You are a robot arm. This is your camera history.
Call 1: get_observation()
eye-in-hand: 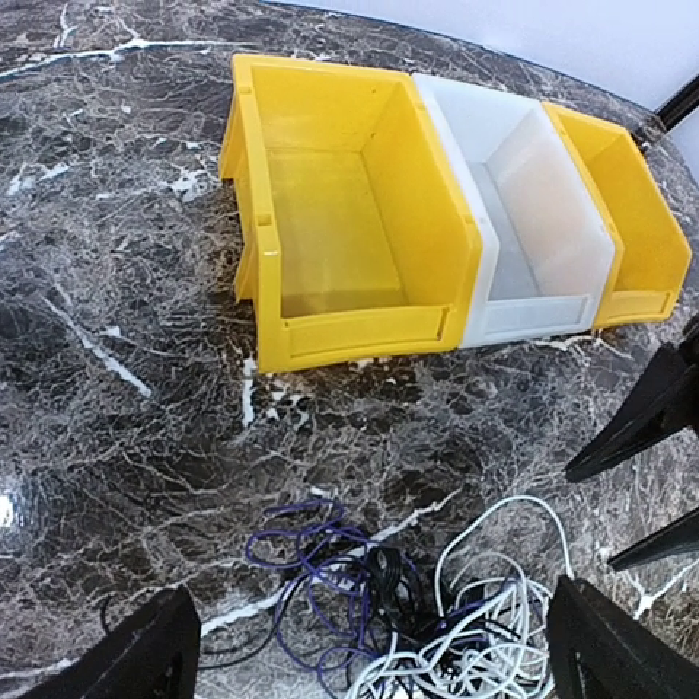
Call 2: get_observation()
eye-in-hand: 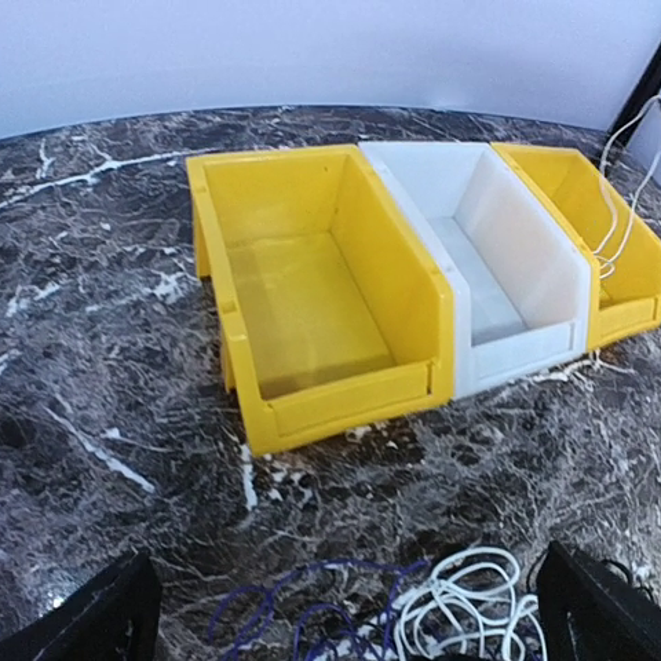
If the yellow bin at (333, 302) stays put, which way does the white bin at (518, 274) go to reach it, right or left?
left
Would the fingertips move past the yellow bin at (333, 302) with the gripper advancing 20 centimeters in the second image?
no
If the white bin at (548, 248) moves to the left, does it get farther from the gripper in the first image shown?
no
